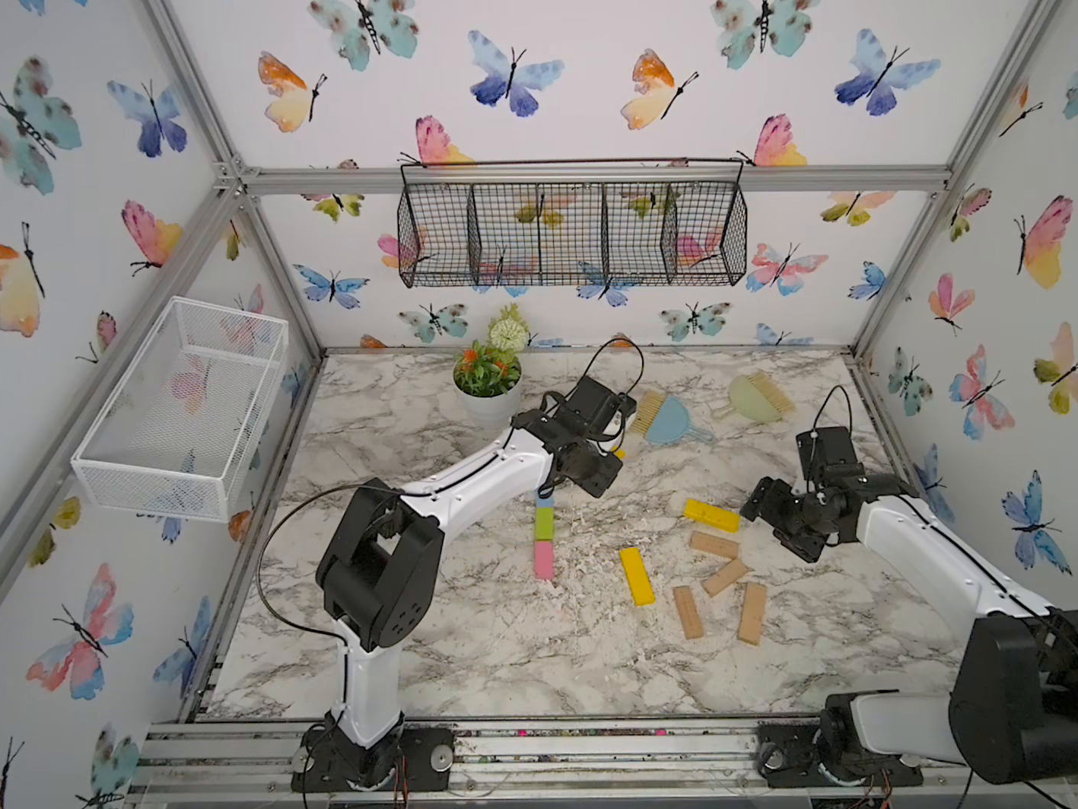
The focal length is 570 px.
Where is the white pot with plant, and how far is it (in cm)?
(487, 373), 97.2 cm
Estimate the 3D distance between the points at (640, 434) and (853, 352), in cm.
54.4
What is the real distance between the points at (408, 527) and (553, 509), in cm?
51.6
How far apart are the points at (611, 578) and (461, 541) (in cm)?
25.5
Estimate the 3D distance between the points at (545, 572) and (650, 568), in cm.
16.9
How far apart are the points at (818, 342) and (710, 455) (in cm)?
42.1
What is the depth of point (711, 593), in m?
0.90
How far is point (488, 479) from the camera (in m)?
0.57
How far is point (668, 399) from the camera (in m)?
1.14
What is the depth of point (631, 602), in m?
0.89
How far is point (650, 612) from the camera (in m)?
0.88
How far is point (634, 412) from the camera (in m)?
0.85
